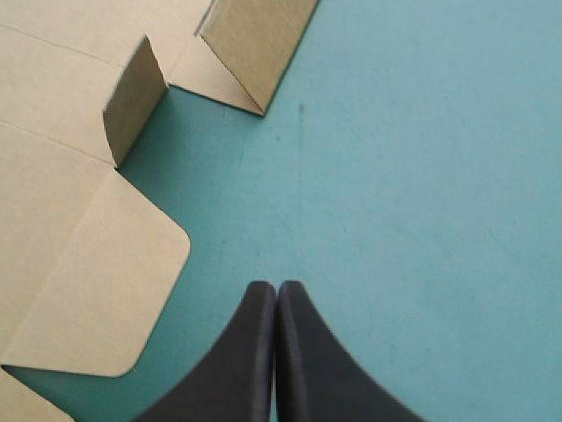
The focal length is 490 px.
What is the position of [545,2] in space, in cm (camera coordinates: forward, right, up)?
(47.7, 25.7, 20.3)

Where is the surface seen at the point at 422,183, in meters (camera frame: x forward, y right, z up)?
(0.422, 0.121, 0.024)

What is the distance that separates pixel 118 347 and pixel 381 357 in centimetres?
20.5

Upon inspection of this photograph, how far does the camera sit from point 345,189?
1.396ft

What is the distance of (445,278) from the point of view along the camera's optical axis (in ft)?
1.290

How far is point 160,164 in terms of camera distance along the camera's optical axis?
44.8 cm

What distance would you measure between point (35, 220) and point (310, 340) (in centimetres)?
41.1

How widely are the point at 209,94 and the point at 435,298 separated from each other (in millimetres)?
273

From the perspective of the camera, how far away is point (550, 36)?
0.463 m

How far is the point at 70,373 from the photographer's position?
390 millimetres

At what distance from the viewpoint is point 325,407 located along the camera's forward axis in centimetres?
7.0

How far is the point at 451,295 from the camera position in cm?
38.9

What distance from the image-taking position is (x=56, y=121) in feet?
1.546

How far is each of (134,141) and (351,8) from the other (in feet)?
0.833

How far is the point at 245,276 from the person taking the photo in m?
0.406

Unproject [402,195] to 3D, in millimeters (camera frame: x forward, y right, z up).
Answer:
(420, 103, 14)

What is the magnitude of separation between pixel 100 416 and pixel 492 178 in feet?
1.200

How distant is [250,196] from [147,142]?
0.115 meters
